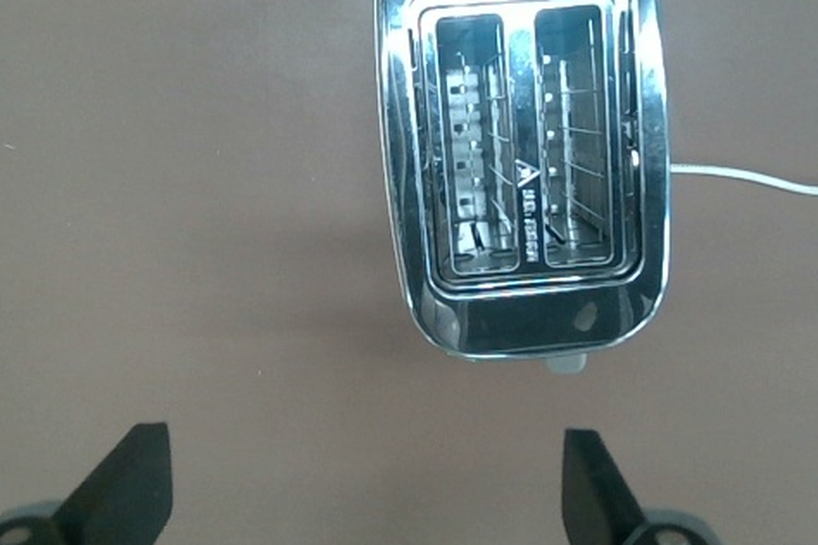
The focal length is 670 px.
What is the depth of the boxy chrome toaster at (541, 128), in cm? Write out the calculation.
Physical size ≈ 15.2 cm
Endpoints: (384, 140), (664, 120)
Size in the image = √((664 − 384)² + (140 − 120)²) = 281 px
Depth = focal length × physical size ÷ size in the image = 670 × 15.2 ÷ 281 = 36.2 cm
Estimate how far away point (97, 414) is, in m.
0.581
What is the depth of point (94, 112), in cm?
54.3
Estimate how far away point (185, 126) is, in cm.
54.4
